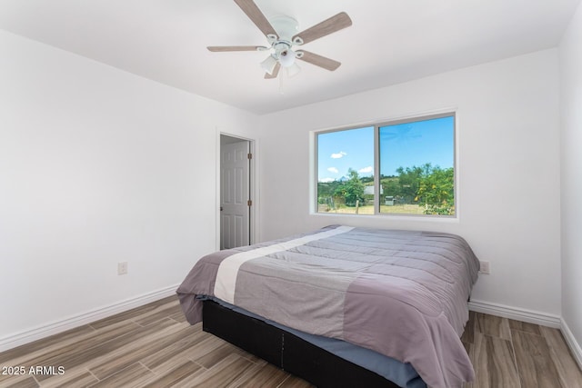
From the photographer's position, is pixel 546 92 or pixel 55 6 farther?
pixel 546 92

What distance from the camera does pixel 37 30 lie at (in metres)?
2.06

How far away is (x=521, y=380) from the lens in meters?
1.64

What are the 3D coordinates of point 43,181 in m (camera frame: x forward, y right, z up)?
(2.23, -2.03, 0.10)

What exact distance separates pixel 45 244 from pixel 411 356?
9.06 ft

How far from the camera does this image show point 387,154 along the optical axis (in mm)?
3328

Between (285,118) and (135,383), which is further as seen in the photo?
(285,118)

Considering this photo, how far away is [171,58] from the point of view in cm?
249

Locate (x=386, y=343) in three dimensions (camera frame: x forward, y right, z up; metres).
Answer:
(1.19, 0.42, -0.65)

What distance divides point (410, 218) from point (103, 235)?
10.4 feet

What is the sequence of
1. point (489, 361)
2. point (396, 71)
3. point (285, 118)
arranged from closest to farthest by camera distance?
point (489, 361)
point (396, 71)
point (285, 118)

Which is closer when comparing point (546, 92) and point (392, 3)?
point (392, 3)

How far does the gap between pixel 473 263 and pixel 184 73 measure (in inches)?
130

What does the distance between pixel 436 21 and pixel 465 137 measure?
47.8 inches

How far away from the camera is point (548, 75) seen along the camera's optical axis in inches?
92.3

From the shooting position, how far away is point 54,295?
2.27m

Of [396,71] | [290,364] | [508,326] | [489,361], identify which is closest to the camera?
[290,364]

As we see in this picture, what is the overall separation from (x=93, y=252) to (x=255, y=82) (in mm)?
2343

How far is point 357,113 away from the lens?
3408 millimetres

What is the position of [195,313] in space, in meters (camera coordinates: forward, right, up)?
(2.04, -0.71, -0.89)

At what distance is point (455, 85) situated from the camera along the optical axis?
9.01 feet

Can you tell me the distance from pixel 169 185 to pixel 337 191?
2.15m

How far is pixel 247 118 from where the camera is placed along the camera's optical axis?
4160 millimetres
